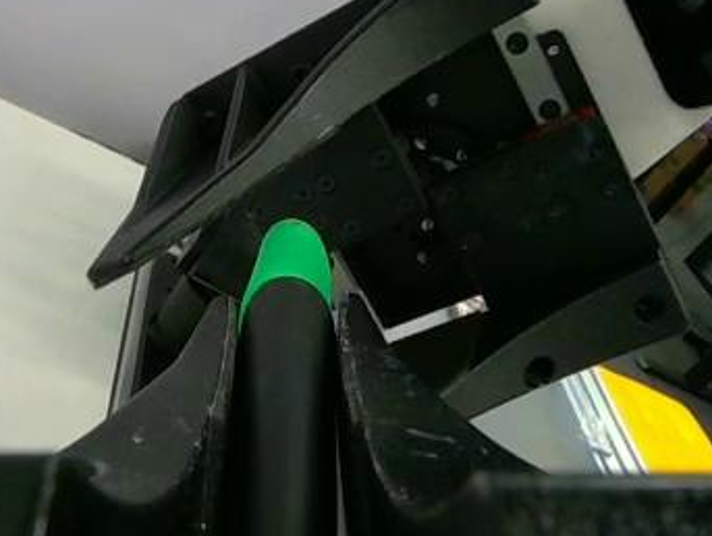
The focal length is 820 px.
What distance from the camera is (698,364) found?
11.948ft

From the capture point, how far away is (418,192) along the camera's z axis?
8.84 inches

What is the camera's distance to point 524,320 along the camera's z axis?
0.217m

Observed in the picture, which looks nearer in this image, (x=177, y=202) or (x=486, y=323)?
(x=177, y=202)

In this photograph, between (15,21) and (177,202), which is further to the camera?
(15,21)

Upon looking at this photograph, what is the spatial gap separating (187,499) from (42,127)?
738 millimetres

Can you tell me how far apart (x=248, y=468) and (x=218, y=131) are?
0.464 feet

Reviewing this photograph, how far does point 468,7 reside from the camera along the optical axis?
18.8 cm

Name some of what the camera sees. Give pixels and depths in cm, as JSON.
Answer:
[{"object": "black-and-green marker", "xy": [285, 397], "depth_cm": 10.8}]

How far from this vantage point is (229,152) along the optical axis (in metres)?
0.186

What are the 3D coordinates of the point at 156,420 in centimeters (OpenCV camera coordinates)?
(-2.2, 1.7, 9.0)

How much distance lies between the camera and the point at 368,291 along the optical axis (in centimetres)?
25.7

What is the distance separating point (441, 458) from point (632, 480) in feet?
0.147

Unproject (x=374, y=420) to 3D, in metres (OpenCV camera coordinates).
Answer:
(0.002, 0.017, 0.091)

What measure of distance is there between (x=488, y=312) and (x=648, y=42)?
83 mm

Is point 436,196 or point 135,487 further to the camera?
point 436,196

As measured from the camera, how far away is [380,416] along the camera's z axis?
9.2 centimetres

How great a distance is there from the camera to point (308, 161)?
22.6 cm
